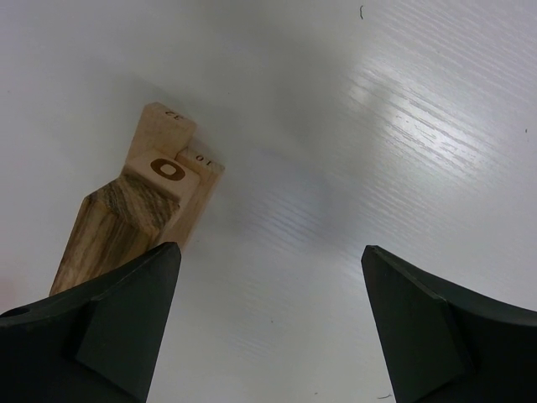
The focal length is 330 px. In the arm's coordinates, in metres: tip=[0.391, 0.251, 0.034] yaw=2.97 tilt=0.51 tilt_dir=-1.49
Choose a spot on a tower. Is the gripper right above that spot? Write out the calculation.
Tower: pixel (134, 210)
Spot straight below the gripper: (280, 212)
Error right in the image ≈ -0.052 m
Error up in the image ≈ 0.024 m
Image right, in the arm's axes = (cos(yaw), sin(yaw)) = (cos(2.97), sin(2.97)) = (-0.985, 0.171)
Image up, in the arm's axes = (-sin(yaw), cos(yaw)) = (-0.171, -0.985)
Move = error right × image right + error up × image up = -0.052 × (-0.985, 0.171) + 0.024 × (-0.171, -0.985) = (0.047, -0.033) m
Target = tip + move = (0.391, 0.251) + (0.047, -0.033) = (0.438, 0.218) m
Length of the move = √(0.047² + (-0.033)²) = 0.057 m
Lined up (within 0.02 m)? 0.057 ≥ 0.02, so no
